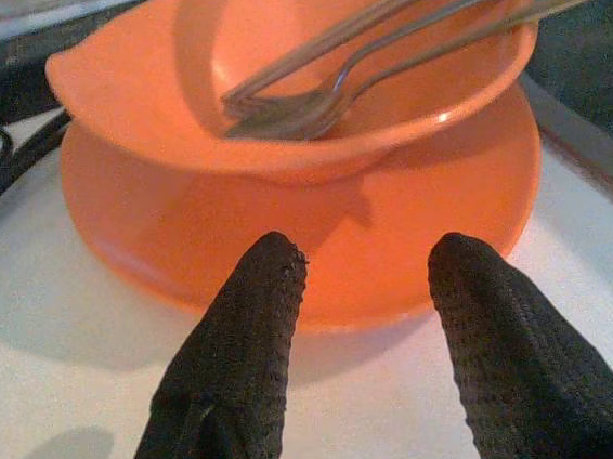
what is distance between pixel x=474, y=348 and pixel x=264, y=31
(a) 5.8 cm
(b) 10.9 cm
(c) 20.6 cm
c
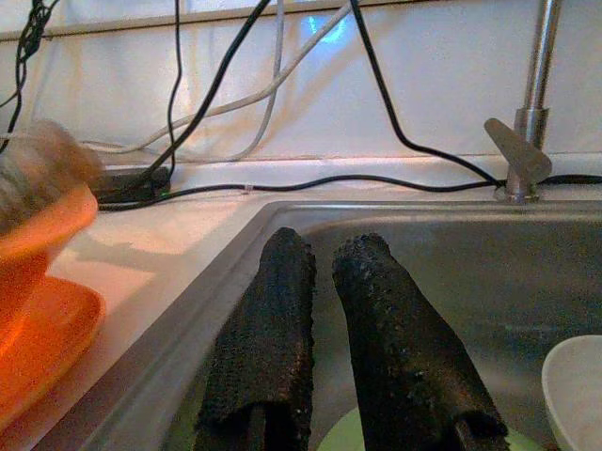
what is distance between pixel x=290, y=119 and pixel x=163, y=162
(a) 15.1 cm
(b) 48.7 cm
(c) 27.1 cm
a
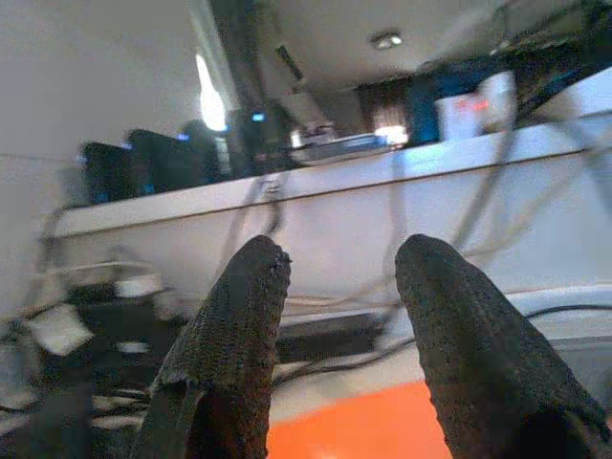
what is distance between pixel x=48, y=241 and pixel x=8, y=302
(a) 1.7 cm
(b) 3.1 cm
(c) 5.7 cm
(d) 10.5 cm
d
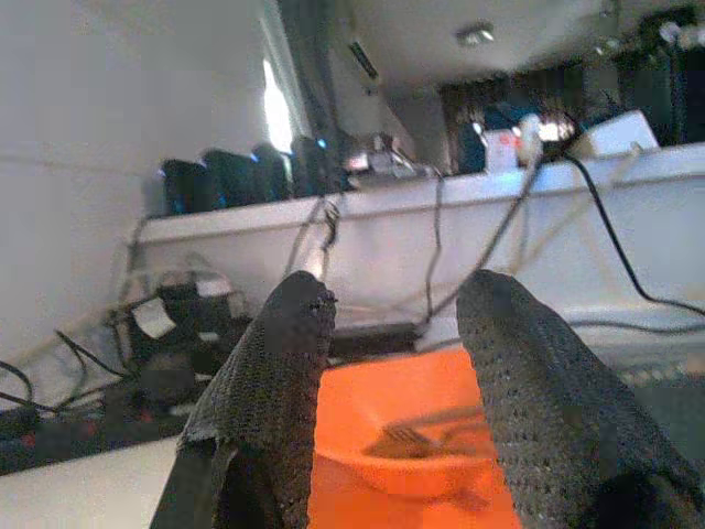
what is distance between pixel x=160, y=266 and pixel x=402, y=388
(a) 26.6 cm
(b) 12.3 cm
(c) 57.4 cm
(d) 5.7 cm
c
